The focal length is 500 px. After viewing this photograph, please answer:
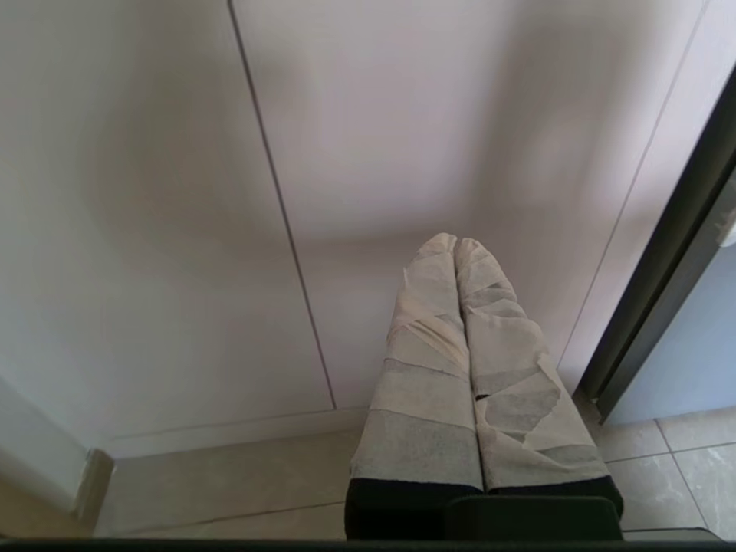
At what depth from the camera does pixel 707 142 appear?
0.635m

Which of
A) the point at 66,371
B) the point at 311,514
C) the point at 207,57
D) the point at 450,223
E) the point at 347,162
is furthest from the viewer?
the point at 311,514

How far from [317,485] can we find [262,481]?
4.85 inches

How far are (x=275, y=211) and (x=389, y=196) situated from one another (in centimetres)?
14.1

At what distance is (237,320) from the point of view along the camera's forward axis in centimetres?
78.1

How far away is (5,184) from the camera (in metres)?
0.556

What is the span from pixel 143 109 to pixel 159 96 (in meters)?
0.022

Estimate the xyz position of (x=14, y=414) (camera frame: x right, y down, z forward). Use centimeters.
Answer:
(-56.6, 22.3, 84.5)

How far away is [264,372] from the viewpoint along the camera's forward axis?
2.985 ft

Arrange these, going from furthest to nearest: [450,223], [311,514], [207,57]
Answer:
[311,514] → [450,223] → [207,57]

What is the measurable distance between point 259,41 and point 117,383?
2.125 feet

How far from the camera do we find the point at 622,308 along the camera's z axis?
2.981 ft

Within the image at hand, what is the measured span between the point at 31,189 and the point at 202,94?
222 mm

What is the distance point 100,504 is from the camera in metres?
1.107

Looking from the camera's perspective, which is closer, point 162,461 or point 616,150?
point 616,150

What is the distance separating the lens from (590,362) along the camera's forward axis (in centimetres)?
106.8

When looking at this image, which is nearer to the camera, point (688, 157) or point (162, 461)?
point (688, 157)

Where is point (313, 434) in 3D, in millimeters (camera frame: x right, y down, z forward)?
(-125, 363, 1163)

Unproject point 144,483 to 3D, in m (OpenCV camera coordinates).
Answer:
(-0.493, 0.459, 1.142)

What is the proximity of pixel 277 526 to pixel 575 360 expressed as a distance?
0.712m

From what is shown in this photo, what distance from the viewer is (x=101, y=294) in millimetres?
700

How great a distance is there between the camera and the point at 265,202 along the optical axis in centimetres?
61.5

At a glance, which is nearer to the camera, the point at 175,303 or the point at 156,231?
the point at 156,231
